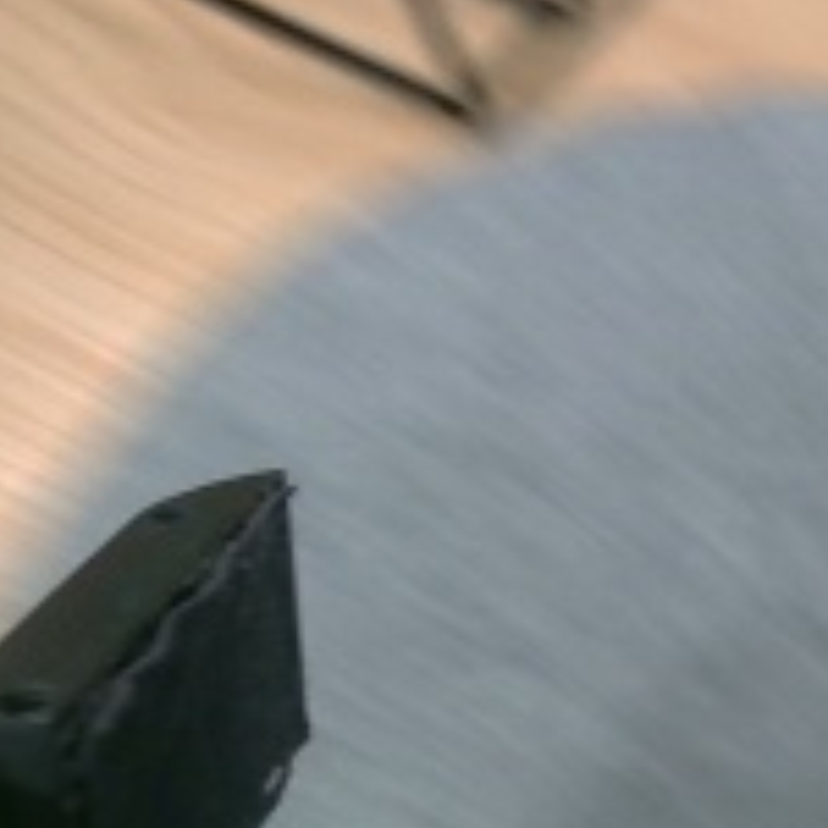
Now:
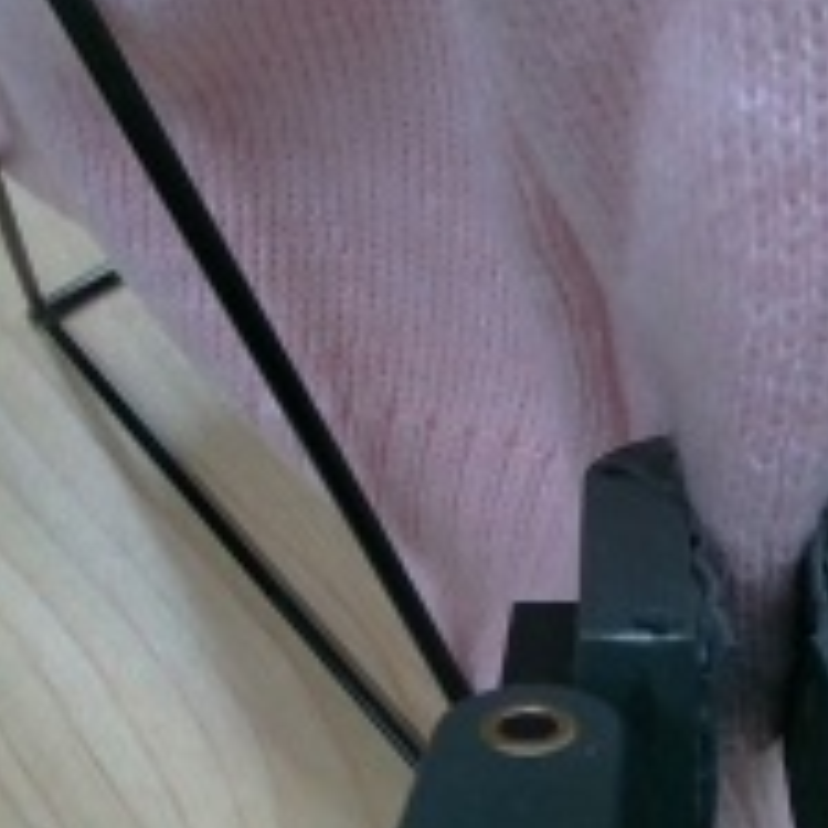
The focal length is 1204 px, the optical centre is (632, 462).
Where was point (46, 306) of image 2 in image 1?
out of view
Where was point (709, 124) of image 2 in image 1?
out of view
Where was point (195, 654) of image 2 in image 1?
out of view
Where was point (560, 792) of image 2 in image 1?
on the gripper
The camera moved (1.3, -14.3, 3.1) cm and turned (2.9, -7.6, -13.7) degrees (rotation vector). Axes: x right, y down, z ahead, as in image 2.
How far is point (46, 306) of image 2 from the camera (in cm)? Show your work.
Same point in image 1: out of view, so can't triangulate
Depth by eye ≈ 26.4 cm
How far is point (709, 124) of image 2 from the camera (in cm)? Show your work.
Same point in image 1: out of view, so can't triangulate
Depth by eye ≈ 7.7 cm
